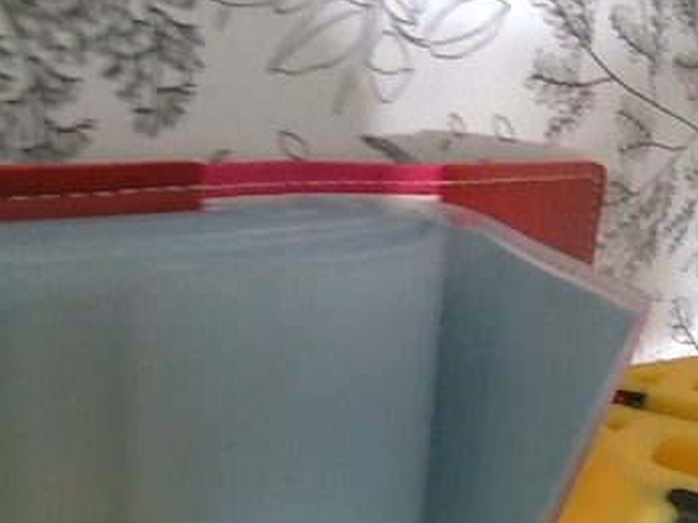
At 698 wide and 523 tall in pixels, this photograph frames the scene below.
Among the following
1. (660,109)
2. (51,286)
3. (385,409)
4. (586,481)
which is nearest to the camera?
(51,286)

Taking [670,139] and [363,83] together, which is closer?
[363,83]

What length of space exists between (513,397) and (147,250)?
48 millimetres

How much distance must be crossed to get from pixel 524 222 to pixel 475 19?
0.126 feet

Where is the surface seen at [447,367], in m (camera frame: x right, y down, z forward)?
(0.014, 0.015, 0.108)

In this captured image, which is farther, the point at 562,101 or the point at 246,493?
the point at 562,101

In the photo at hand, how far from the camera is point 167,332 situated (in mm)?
84

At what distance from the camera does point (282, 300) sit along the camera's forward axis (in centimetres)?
9.0

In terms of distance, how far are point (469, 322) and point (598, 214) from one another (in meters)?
0.08

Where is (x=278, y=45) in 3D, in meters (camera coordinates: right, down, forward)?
(-0.009, -0.028, 0.103)

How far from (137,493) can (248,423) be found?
15 mm

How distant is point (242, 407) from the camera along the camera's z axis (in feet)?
0.30

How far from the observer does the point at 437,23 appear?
123 millimetres

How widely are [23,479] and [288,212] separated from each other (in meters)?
0.04

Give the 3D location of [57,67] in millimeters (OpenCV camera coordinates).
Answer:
(-31, -20, 84)

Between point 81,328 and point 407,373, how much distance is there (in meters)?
0.04

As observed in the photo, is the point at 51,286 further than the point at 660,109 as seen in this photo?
No

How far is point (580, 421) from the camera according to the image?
0.294 ft

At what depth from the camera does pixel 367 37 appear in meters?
0.11

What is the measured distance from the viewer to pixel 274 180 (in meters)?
0.11

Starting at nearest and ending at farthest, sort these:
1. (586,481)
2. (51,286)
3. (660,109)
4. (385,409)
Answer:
(51,286), (385,409), (586,481), (660,109)

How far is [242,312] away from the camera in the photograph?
8.8 cm

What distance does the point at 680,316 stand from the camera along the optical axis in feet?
0.71
